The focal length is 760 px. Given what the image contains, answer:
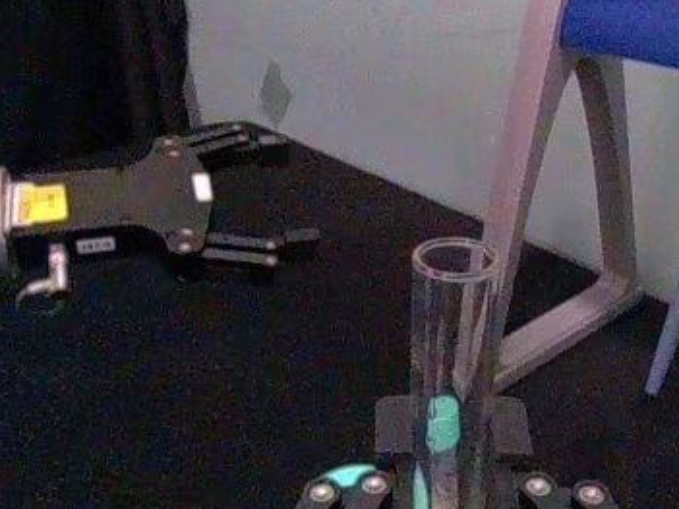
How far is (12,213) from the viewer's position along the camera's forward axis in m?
0.385

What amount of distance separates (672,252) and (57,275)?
1.277ft

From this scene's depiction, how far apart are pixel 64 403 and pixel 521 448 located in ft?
1.296

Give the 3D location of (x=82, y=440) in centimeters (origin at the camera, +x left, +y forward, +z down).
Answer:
(14.2, 45.2, 10.2)

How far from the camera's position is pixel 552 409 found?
1.446 ft

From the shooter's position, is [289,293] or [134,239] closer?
[134,239]

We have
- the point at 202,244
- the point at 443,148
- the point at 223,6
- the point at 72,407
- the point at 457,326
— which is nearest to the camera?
the point at 457,326

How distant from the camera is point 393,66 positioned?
2.290 feet

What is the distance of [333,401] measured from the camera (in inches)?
18.31

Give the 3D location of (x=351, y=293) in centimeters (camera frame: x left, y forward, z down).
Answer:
(-1.0, 57.1, 2.8)

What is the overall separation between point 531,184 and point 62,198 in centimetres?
24.2

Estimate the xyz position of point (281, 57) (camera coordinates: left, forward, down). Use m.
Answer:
(0.064, 0.843, -0.220)

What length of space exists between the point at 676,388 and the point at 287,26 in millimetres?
553

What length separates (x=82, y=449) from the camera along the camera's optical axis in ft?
1.463

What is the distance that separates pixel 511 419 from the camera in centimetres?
14.9

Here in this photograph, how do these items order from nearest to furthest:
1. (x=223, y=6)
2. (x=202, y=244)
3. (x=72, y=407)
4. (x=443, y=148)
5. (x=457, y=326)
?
(x=457, y=326)
(x=202, y=244)
(x=72, y=407)
(x=443, y=148)
(x=223, y=6)

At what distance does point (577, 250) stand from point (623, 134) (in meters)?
0.160

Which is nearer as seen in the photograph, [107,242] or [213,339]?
[107,242]

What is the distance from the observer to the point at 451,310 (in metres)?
0.135

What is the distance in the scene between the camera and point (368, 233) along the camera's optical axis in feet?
2.149

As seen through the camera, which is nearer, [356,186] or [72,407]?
[72,407]

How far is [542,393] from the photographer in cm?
45.3

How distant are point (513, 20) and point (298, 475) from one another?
36.4 centimetres
